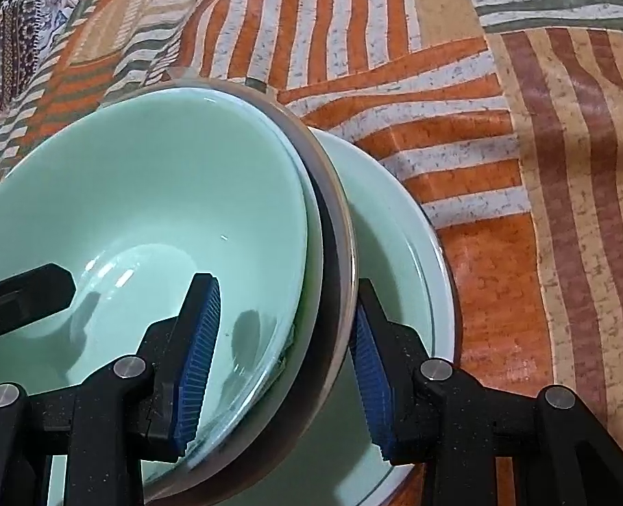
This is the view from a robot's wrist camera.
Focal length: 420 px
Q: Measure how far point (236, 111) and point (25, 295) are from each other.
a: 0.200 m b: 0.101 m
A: b
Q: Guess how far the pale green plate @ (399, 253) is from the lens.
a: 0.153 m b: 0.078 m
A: a
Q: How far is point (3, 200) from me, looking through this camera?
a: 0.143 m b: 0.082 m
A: a
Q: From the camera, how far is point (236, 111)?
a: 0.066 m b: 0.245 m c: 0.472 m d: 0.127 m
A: d
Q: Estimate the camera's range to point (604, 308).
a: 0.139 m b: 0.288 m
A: a
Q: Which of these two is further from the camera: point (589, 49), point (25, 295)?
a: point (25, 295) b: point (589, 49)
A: b
